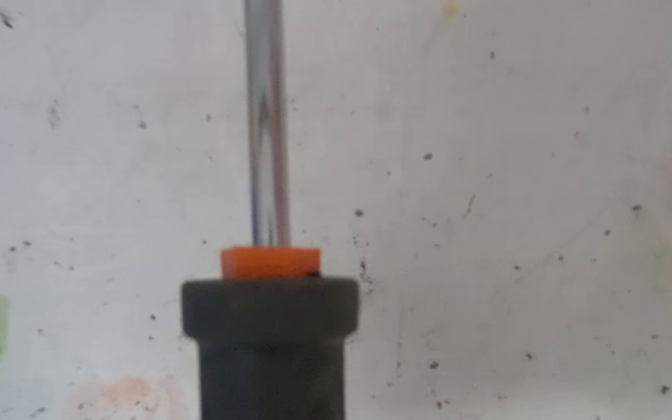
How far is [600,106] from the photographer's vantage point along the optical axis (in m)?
0.154

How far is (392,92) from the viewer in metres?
0.156

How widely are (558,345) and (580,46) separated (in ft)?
0.234

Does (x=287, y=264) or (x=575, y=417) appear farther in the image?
(x=575, y=417)

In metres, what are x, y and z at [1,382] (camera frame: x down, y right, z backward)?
(0.048, -0.099, -0.151)

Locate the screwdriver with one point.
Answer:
(273, 418)

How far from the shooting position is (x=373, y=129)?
0.509ft

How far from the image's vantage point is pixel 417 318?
0.151 metres

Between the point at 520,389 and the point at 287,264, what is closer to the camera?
the point at 287,264

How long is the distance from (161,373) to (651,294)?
0.131m

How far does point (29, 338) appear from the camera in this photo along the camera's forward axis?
0.152 metres

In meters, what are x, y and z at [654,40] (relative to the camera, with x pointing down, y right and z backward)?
(-0.038, 0.078, -0.155)

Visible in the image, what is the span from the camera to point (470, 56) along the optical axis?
6.14 inches

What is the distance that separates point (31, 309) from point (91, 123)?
0.053 metres

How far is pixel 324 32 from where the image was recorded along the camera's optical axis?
15.8cm

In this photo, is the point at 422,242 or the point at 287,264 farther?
the point at 422,242

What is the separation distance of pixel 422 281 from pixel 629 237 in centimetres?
5.2

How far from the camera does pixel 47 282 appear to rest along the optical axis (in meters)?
0.153
